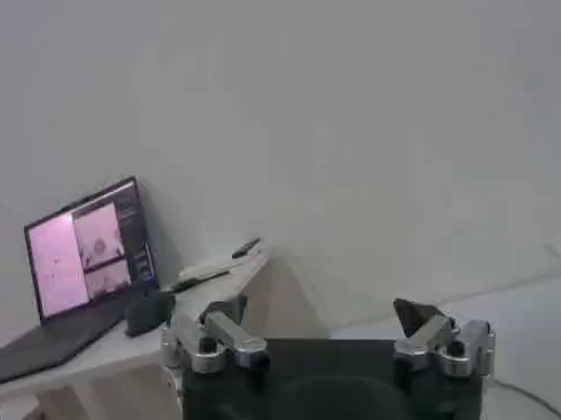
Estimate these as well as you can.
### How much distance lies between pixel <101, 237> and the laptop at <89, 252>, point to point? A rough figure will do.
0.05 m.

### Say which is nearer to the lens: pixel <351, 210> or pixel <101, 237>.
Pixel <351, 210>.

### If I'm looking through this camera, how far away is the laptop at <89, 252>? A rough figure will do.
0.87 m.

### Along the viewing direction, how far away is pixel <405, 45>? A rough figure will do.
0.59 m.

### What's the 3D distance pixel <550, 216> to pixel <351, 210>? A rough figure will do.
0.32 m.

